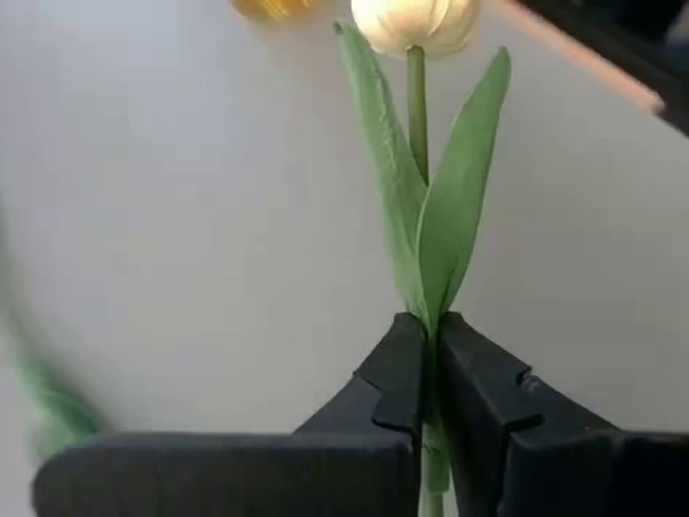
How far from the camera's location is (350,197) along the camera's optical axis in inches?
7.91

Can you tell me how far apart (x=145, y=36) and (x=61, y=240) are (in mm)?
124

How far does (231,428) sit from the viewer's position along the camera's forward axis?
0.584 feet

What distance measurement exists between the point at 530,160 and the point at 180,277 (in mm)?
157

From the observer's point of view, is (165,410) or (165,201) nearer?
(165,410)

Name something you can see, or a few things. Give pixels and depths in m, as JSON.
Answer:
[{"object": "cream tulip", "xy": [418, 22], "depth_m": 0.109}]

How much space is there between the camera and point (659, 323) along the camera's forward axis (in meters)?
0.151

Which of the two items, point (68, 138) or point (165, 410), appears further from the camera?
point (68, 138)

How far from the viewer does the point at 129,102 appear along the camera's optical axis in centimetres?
25.5

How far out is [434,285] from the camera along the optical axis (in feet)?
0.327

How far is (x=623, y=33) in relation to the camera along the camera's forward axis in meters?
0.194

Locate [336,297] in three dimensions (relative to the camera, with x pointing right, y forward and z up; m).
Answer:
(-0.003, 0.186, -0.016)

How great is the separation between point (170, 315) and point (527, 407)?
17.2cm

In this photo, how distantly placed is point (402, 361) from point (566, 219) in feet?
0.411

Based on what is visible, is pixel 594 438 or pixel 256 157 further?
pixel 256 157

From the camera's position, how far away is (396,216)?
0.348ft

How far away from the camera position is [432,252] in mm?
100

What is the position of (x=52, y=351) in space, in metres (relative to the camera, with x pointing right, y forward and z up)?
(-0.126, 0.212, -0.040)
